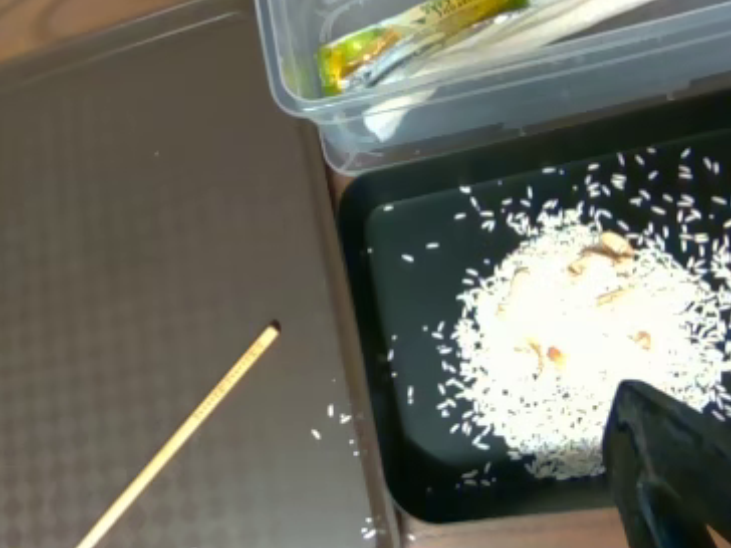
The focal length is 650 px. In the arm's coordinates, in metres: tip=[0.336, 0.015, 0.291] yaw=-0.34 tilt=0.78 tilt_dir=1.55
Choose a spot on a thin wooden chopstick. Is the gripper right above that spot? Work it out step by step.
Thin wooden chopstick: at (266, 340)
Spot straight below the gripper: (431, 410)
Gap right in the image ~ -0.097 m
Gap up in the image ~ 0.041 m
Image right, in the arm's axes = (cos(yaw), sin(yaw)) = (cos(-0.34), sin(-0.34)) = (0.943, -0.333)
Image up, in the arm's axes = (-sin(yaw), cos(yaw)) = (0.333, 0.943)
Move = gap right * image right + gap up * image up = -0.097 * (0.943, -0.333) + 0.041 * (0.333, 0.943) = (-0.078, 0.071) m
Goal = tip + move = (0.336, 0.015) + (-0.078, 0.071) = (0.258, 0.086) m
Distance to move = sqrt((-0.078)**2 + 0.071**2) = 0.105 m
Lined up (within 0.02 m)? 0.105 >= 0.02, so no
